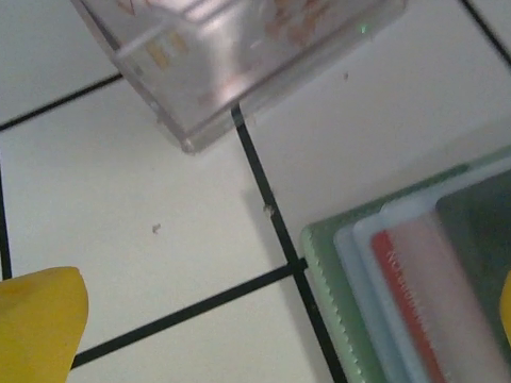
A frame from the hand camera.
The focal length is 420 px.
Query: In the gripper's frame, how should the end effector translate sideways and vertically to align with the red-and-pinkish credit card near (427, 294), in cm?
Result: right 3.8 cm; down 2.0 cm
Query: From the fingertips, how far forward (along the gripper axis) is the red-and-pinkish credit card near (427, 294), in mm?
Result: about 17 mm
